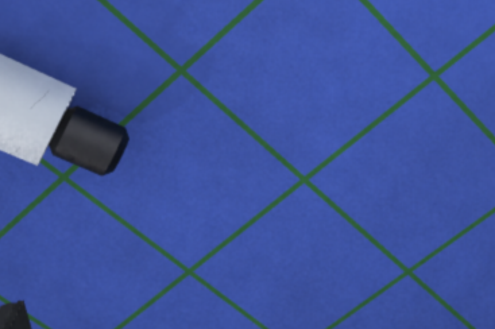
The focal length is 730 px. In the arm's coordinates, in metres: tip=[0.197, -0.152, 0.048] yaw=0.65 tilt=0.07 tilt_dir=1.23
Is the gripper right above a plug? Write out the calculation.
Plug: at (3, 103)
Spot straight below the gripper: (313, 166)
Error right in the picture ≈ -0.059 m
Error up in the picture ≈ 0.028 m
Picture right, in the arm's axes = (cos(yaw), sin(yaw)) = (cos(0.65), sin(0.65)) = (0.796, 0.605)
Picture up, in the arm's axes = (-sin(yaw), cos(yaw)) = (-0.605, 0.796)
Move = error right × picture right + error up × picture up = -0.059 × (0.796, 0.605) + 0.028 × (-0.605, 0.796) = (-0.064, -0.013) m
New position = tip + move = (0.197, -0.152) + (-0.064, -0.013) = (0.133, -0.165) m
Distance to move = √((-0.064)² + (-0.013)²) = 0.065 m
Lined up (within 0.02 m)? 0.065 ≥ 0.02, so no
